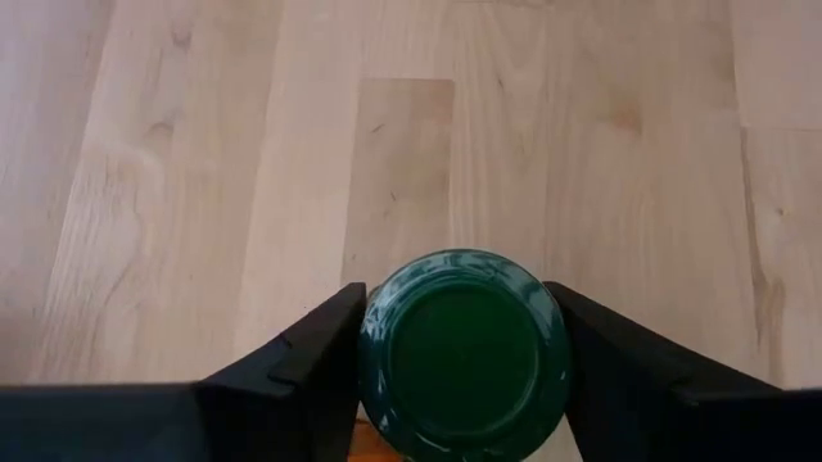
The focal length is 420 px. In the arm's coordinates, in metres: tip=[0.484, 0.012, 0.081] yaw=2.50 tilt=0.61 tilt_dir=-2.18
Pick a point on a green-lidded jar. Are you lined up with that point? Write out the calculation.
Green-lidded jar: at (464, 353)
Where the gripper would land if it went straight down: (452, 307)
Gap right in the image ≈ 0.001 m
Gap up in the image ≈ -0.011 m
Image right, in the arm's axes = (cos(yaw), sin(yaw)) = (cos(2.50), sin(2.50)) = (-0.801, 0.598)
Image up, in the arm's axes = (-sin(yaw), cos(yaw)) = (-0.598, -0.801)
Move = gap right × image right + gap up × image up = 0.001 × (-0.801, 0.598) + (-0.011) × (-0.598, -0.801) = (0.006, 0.009) m
New position = tip + move = (0.484, 0.012) + (0.006, 0.009) = (0.490, 0.021) m
Length of the move = √(0.006² + 0.009²) = 0.011 m
Lined up (within 0.02 m)? 0.011 < 0.02, so yes
